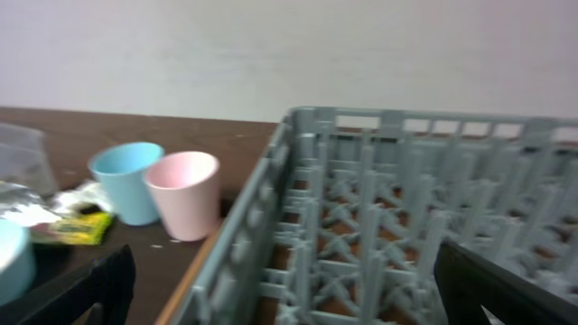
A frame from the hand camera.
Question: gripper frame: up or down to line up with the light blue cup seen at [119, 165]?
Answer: down

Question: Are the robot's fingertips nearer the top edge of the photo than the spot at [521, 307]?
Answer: yes

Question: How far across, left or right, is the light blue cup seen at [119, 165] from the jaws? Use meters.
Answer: left by 0.206

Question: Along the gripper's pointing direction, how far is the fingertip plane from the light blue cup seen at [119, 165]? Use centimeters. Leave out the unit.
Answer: 25.0

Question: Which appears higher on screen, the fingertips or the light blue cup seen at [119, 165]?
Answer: the light blue cup seen at [119, 165]

